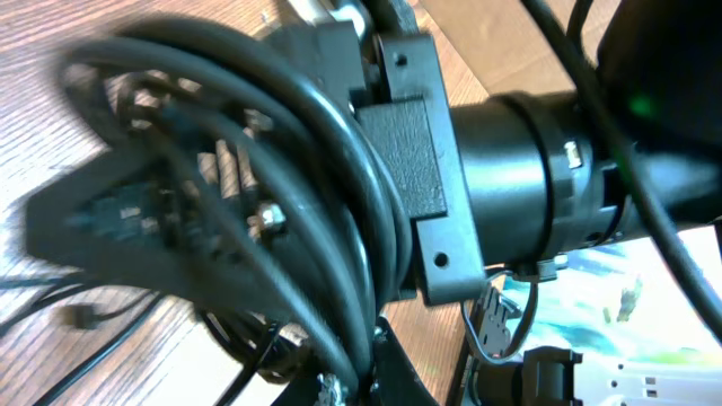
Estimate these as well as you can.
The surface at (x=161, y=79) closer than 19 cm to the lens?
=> yes
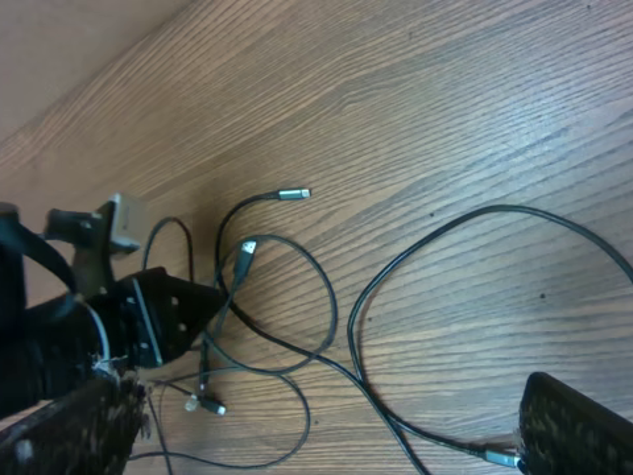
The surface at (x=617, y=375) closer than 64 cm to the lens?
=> yes
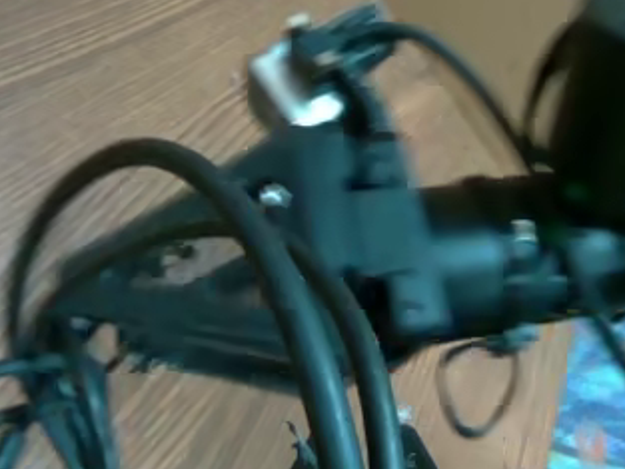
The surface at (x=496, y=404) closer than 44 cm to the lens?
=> no
